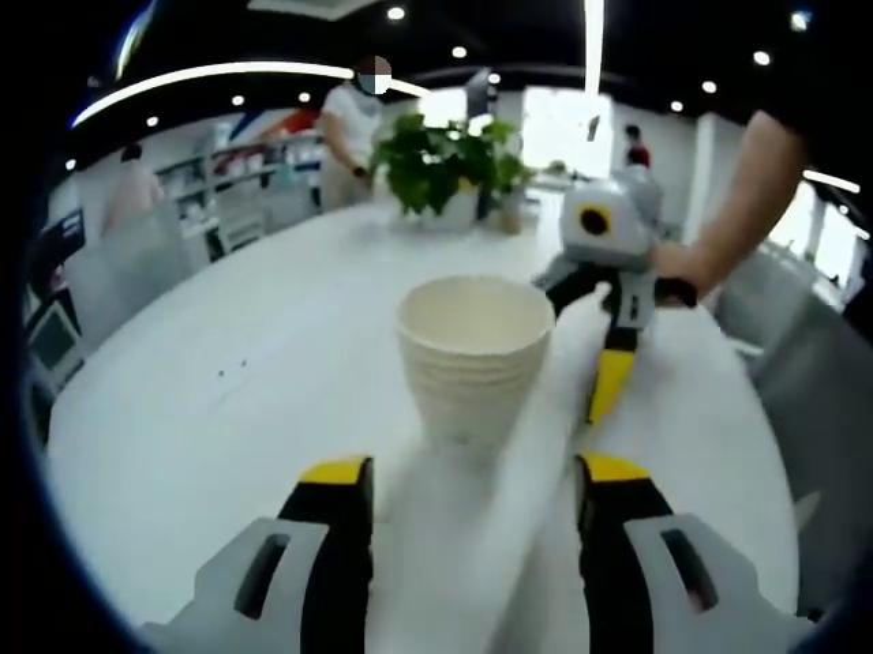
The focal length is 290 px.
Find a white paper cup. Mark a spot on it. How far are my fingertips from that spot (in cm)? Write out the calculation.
Where the fingertips would meet: at (460, 447), depth ≈ 12.4 cm
White paper cup: at (474, 334), depth ≈ 16.1 cm
Forward = object depth − fingertip depth = 16.1 − 12.4 = 3.7 cm
Right of the fingertips ≈ 0.7 cm
Down from the fingertips ≈ -5.1 cm
Total distance = √(forward² + right² + down²) = √(3.7² + 0.7² + (-5.1)²) = 6.3 cm
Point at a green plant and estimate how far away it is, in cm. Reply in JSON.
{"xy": [431, 162], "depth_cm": 51.4}
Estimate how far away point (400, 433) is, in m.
0.204
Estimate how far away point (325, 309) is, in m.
0.353
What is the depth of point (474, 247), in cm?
56.8
